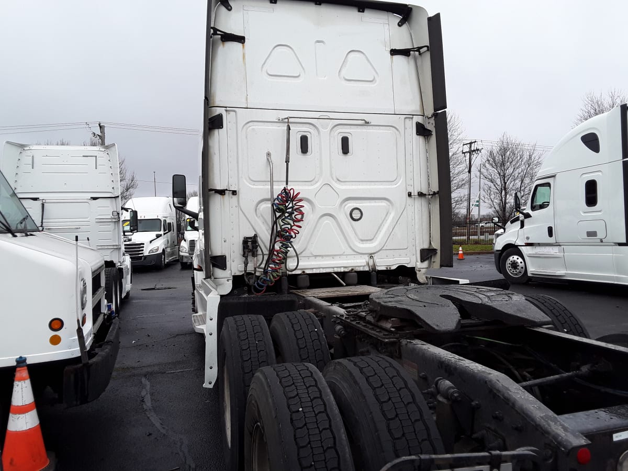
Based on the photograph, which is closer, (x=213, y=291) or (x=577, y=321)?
(x=577, y=321)

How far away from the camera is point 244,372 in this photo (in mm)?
2900

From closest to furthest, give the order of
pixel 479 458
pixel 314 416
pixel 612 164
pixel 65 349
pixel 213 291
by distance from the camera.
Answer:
pixel 479 458, pixel 314 416, pixel 65 349, pixel 213 291, pixel 612 164

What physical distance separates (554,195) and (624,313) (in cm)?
319

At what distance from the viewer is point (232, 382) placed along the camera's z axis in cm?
290

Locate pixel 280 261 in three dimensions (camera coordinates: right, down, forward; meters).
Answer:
(-0.32, 0.24, 4.30)

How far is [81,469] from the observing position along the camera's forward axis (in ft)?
10.7

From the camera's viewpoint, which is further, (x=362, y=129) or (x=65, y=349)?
(x=362, y=129)

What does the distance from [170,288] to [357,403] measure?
12787 millimetres

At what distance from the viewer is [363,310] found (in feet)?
10.2

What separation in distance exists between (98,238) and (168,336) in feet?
9.13

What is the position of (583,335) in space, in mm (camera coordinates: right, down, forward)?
(1926, 713, 3260)

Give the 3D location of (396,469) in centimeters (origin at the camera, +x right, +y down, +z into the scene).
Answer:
(27, 75, 146)

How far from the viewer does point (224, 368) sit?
3.28 metres

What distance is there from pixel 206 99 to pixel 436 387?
3.15 m

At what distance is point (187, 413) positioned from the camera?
4.29m

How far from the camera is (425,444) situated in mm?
1807

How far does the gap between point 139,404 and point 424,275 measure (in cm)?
316

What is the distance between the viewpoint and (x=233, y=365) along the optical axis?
294 centimetres

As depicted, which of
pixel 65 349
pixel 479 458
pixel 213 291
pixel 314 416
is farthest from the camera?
pixel 213 291

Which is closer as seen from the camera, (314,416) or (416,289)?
(314,416)

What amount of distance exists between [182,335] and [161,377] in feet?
7.12

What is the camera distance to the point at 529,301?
3.30m
